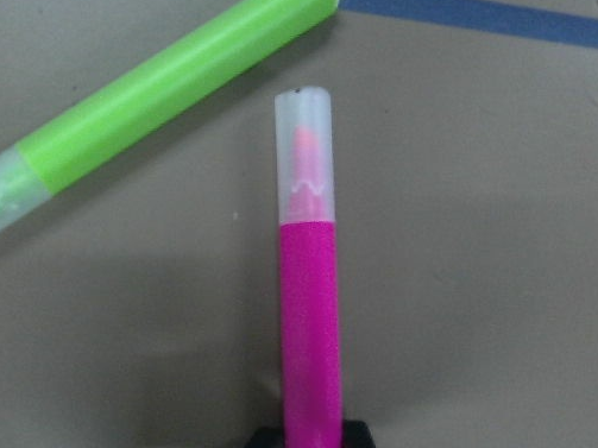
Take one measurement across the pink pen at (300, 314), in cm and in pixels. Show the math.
Actual span ≈ 1.4 cm
Opposite edges: (282, 315), (336, 314)
Span in the image = √((336 - 282)² + (315 - 314)²) = 54 px
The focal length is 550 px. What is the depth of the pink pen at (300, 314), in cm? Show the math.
Depth = focal length × actual span / span in the image = 550 × 1.4 / 54 = 14.3 cm
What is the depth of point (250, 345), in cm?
15.0
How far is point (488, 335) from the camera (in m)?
0.164
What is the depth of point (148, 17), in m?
0.151
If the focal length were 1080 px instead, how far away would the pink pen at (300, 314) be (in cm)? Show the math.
Depth = focal length × actual span / span in the image = 1080 × 1.4 / 54 = 28.0 cm
